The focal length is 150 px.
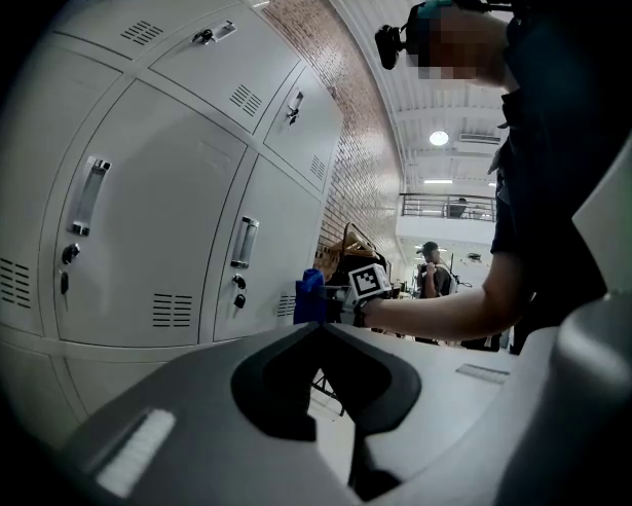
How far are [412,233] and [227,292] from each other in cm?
467.5

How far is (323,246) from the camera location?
4.412ft

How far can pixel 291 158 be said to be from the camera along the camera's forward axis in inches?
14.92

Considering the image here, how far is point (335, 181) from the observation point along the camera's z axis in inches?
54.47

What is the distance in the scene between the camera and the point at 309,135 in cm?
42.5

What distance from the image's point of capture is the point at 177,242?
0.671ft

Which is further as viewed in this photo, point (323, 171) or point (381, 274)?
point (323, 171)

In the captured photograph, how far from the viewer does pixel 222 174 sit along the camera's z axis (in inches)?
9.76

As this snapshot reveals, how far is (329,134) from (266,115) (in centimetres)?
32.7

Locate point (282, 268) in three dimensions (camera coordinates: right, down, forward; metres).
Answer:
(-0.090, 0.043, 0.407)

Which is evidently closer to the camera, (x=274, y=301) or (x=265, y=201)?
(x=265, y=201)

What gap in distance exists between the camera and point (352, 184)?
1684 millimetres

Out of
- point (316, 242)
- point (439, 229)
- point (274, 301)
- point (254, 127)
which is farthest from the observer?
point (439, 229)

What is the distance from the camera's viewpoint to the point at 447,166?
340.8 centimetres

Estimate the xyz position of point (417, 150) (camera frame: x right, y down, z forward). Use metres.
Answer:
(2.971, -2.994, 3.529)

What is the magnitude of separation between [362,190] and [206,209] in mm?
2016

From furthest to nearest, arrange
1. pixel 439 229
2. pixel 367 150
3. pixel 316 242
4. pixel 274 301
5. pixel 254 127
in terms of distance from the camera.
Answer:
pixel 439 229 > pixel 367 150 > pixel 316 242 > pixel 274 301 > pixel 254 127

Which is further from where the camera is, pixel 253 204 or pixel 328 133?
pixel 328 133

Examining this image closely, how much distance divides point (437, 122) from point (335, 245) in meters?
4.47

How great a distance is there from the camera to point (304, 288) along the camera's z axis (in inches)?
15.06

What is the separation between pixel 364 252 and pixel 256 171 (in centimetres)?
109.5

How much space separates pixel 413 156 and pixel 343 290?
5366 millimetres

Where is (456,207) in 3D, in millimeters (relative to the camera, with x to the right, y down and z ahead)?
(4001, -1288, 3386)
